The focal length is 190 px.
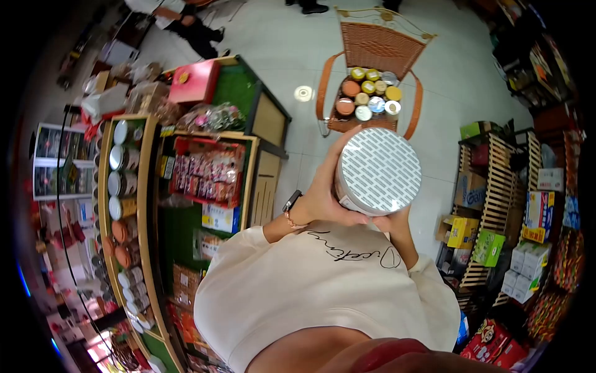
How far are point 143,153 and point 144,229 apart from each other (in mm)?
312

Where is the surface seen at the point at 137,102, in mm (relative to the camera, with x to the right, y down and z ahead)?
(-1395, -718, 1019)

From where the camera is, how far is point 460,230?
1036 mm

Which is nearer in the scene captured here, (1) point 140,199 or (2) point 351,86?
(1) point 140,199

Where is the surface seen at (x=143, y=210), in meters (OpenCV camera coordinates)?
(-0.642, 0.094, 0.567)

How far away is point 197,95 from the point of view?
914 mm

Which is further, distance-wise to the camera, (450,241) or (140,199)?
(450,241)

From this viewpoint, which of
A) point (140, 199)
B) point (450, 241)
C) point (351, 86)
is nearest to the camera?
point (140, 199)

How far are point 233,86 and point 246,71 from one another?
12.4 cm

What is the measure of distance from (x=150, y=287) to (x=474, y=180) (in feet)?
7.22

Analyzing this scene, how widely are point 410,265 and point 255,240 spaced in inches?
12.98

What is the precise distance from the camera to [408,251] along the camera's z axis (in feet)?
1.00

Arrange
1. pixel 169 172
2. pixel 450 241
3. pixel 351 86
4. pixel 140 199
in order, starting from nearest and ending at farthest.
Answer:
pixel 140 199 < pixel 169 172 < pixel 351 86 < pixel 450 241

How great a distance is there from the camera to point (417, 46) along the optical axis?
0.58 m

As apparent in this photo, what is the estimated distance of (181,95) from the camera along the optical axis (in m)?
0.91

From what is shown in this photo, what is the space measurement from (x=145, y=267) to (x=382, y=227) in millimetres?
909

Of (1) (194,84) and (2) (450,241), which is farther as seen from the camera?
(2) (450,241)

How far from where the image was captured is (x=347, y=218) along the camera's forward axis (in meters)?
0.22

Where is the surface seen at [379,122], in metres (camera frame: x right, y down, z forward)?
(0.443, -0.373, 0.989)

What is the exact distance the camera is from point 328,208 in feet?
0.81

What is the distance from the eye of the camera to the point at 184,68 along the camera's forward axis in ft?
2.96

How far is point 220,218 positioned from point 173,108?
2.412 feet

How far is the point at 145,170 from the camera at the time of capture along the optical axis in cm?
55.4
